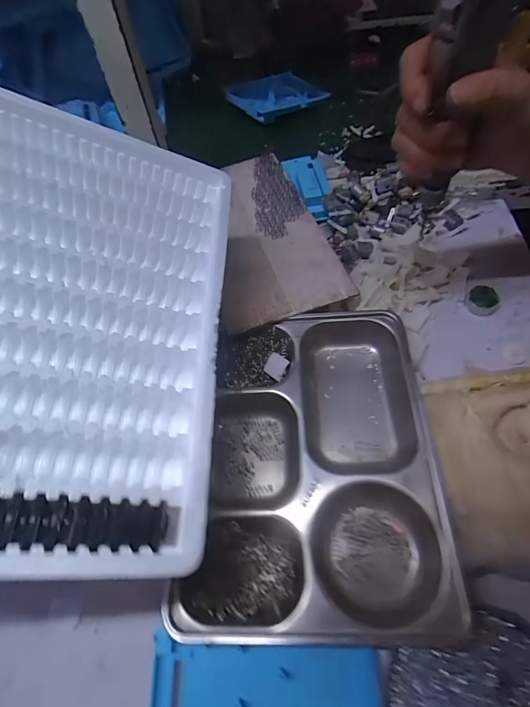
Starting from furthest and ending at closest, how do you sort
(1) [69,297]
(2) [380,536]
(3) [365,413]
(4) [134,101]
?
(4) [134,101]
(3) [365,413]
(2) [380,536]
(1) [69,297]

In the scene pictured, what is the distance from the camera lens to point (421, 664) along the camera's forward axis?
266 mm

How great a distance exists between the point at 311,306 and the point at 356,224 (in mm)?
178

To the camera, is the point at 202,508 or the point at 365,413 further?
the point at 365,413

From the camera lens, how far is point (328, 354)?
411 millimetres

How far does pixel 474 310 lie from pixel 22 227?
0.46 meters

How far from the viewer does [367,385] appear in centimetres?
38.9

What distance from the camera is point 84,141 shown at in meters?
0.33

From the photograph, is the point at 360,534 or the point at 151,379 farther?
the point at 360,534

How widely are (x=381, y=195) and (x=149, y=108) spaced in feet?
1.02

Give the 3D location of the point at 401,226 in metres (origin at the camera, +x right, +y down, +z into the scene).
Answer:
(0.182, -0.169, 0.491)

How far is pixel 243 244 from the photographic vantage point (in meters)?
0.45

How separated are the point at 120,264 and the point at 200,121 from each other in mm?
527

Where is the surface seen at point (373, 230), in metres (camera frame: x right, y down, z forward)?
(0.145, -0.165, 0.493)

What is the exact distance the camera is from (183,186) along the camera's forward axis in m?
0.35

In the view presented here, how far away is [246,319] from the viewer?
39.1cm

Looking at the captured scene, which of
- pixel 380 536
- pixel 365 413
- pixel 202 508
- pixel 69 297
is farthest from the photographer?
pixel 365 413

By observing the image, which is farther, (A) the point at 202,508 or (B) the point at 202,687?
(B) the point at 202,687

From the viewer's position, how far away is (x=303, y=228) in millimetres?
464

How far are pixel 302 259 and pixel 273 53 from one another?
68.1 centimetres

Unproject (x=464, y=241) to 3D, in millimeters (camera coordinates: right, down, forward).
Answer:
(265, -149, 489)

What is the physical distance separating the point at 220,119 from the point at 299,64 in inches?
8.78

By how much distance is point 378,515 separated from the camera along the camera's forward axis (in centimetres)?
32.1
